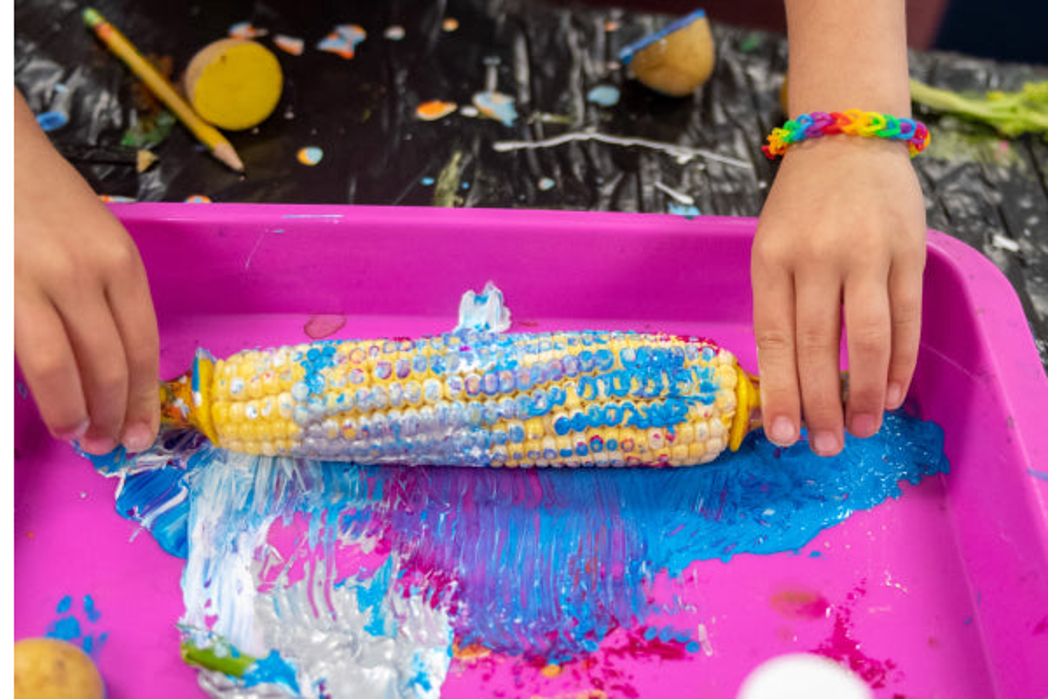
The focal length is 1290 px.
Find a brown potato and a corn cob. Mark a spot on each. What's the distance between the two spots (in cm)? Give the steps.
Brown potato: at (676, 60), depth ~ 55.5 cm
Corn cob: at (475, 399), depth ~ 41.7 cm
Gap in the image plane ~ 16.2 cm
Depth gap = 55.5 - 41.7 = 13.8 cm
Distance = sqrt(gap in the image plane**2 + depth gap**2) = sqrt(16.2**2 + 13.8**2) = 21.3 cm
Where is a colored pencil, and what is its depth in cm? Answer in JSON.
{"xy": [163, 89], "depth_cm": 54.7}
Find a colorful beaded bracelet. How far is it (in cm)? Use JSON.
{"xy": [849, 128], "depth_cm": 41.4}
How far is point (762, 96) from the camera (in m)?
0.581
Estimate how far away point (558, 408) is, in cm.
41.7
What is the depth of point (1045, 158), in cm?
56.2
